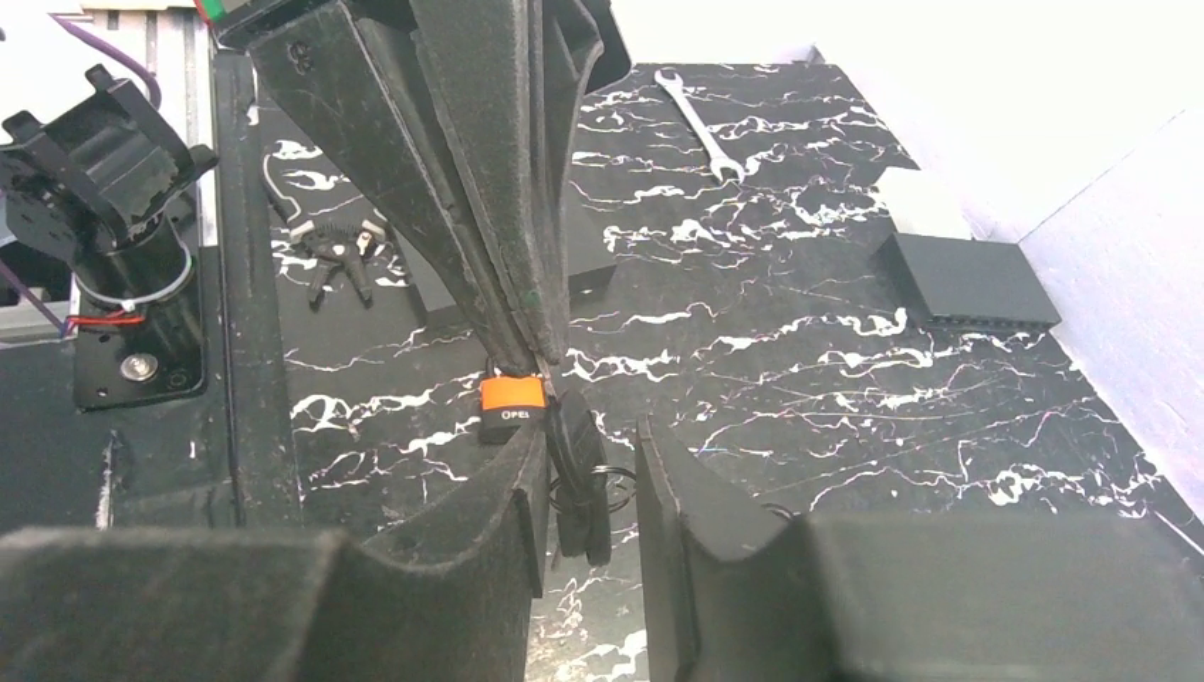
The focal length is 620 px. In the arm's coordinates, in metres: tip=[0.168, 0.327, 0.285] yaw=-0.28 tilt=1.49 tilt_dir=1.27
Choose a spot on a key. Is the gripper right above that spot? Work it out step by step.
Key: pixel (574, 436)
Going straight down, the gripper lands at: (491, 636)
Offset right in the picture ≈ -0.008 m (measured in the arm's xy plane; from this camera angle, the point appears right of the landing spot)
Offset up in the picture ≈ -0.012 m (measured in the arm's xy plane; from this camera angle, the point appears above the landing spot)
Picture right, in the arm's axes = (cos(yaw), sin(yaw)) = (cos(-0.28), sin(-0.28)) = (0.961, -0.276)
Picture up, in the arm's axes = (-sin(yaw), cos(yaw)) = (0.276, 0.961)
Move = offset right × picture right + offset up × picture up = -0.008 × (0.961, -0.276) + (-0.012) × (0.276, 0.961) = (-0.011, -0.009) m
Target = tip + move = (0.168, 0.327) + (-0.011, -0.009) = (0.157, 0.318) m
Length of the move = √((-0.011)² + (-0.009)²) = 0.014 m
Lined up (within 0.02 m)? 0.014 < 0.02, so yes
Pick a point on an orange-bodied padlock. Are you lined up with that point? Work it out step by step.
Orange-bodied padlock: pixel (511, 394)
Going straight down, the gripper lands at: (491, 636)
Offset right in the picture ≈ -0.002 m
Offset up in the picture ≈ 0.148 m
Picture right, in the arm's axes = (cos(yaw), sin(yaw)) = (cos(-0.28), sin(-0.28)) = (0.961, -0.276)
Picture up, in the arm's axes = (-sin(yaw), cos(yaw)) = (0.276, 0.961)
Move = offset right × picture right + offset up × picture up = -0.002 × (0.961, -0.276) + 0.148 × (0.276, 0.961) = (0.039, 0.143) m
Target = tip + move = (0.168, 0.327) + (0.039, 0.143) = (0.207, 0.470) m
Length of the move = √(0.039² + 0.143²) = 0.148 m
Lined up (within 0.02 m)? 0.148 ≥ 0.02, so no
